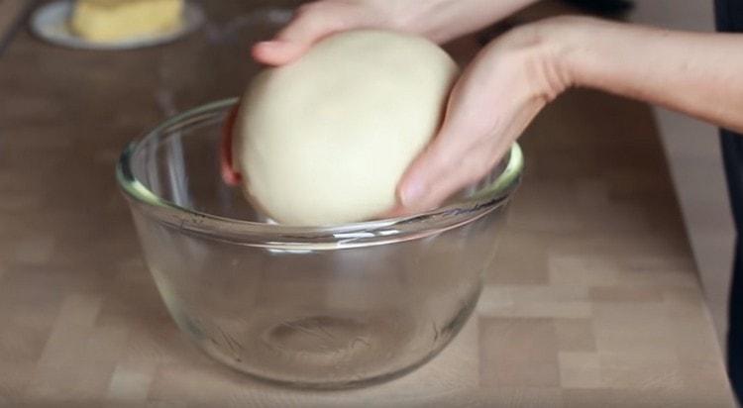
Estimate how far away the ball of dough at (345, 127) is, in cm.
113.5
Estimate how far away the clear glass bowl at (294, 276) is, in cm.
118.3
